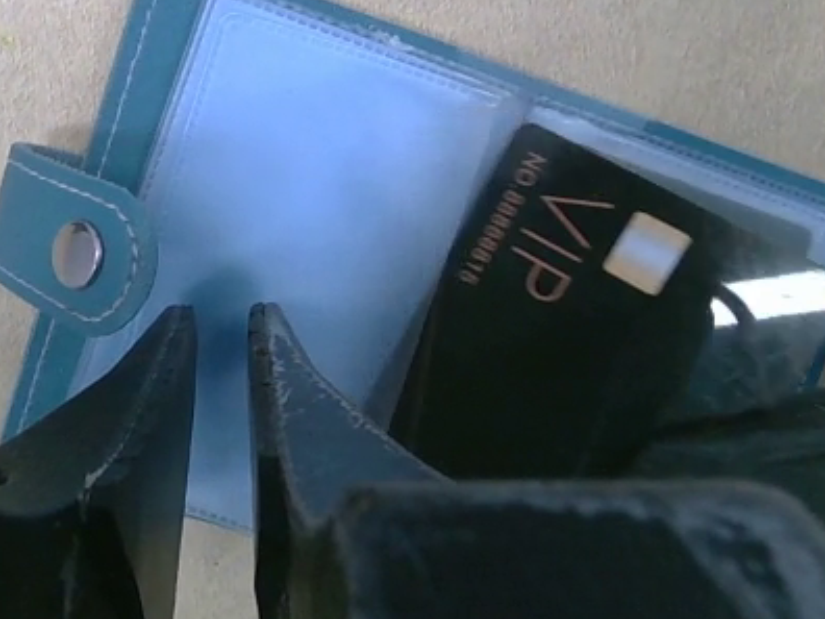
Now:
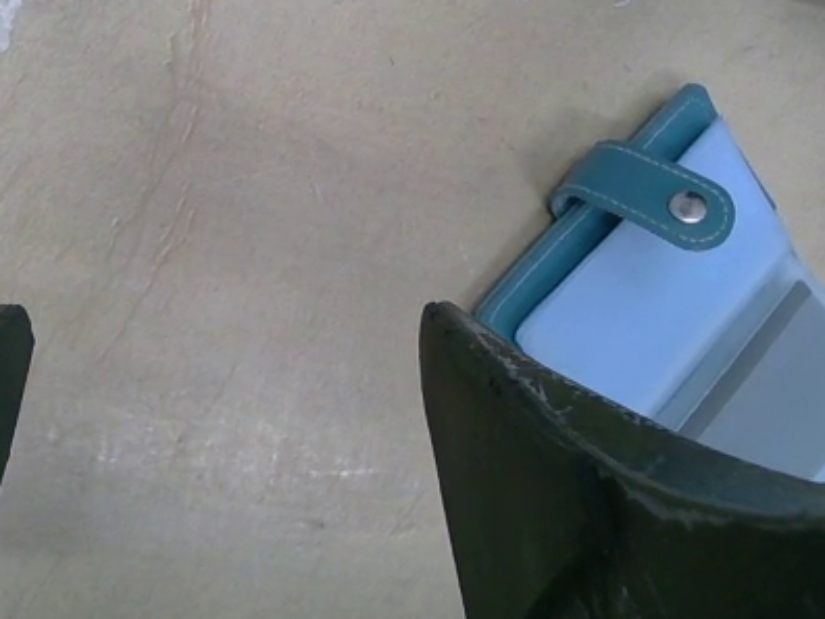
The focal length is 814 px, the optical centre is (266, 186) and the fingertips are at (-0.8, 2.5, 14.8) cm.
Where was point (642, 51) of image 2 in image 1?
out of view
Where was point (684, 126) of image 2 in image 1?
[169, 32]
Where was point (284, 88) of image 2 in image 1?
out of view
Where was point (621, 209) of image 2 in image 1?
[11, 280]
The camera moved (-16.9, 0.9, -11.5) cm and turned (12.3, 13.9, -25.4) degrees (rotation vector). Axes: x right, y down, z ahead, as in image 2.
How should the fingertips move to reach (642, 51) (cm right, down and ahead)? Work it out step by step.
Match in image 1: out of view, so can't triangulate
Depth ≈ 25.6 cm
Right of the camera = (x - centre x) × depth / focal length = (642 - 266) × 25.6 / 814 = 11.8 cm
Down from the camera = (y - centre y) × depth / focal length = (51 - 186) × 25.6 / 814 = -4.2 cm
Offset = (right, down, depth) - fingertips = (11.8, -4.2, 25.6) - (-0.8, 2.5, 14.8) = (12.6, -6.7, 10.8) cm
Between the fingers? no
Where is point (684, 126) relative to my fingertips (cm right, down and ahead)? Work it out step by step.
Match in image 1: (169, 32)
Lens distortion: small
With the camera's turn undone = (169, 32) rotated by (-12.3, -13.9, 25.4) degrees = (10, 129)
Shift in x = 10 - 684 = -674 px
Pixels from centre = 10 - 266 = -256 px
Depth = (focal length × move right - pixels from centre × move ahead) / shift = (814 × (-16.9) - (-256) × (-11.5)) / (-674) = (-13756.6 - 2944) / (-674) = -16700.6 / (-674) = 24.8 cm
Right of the camera ≈ 12.9 cm
Down from the camera ≈ -1.9 cm
Offset = (right, down, depth) - fingertips = (12.9, -1.9, 24.8) - (-0.8, 2.5, 14.8) = (13.7, -4.4, 10.0) cm
Between the fingers? no
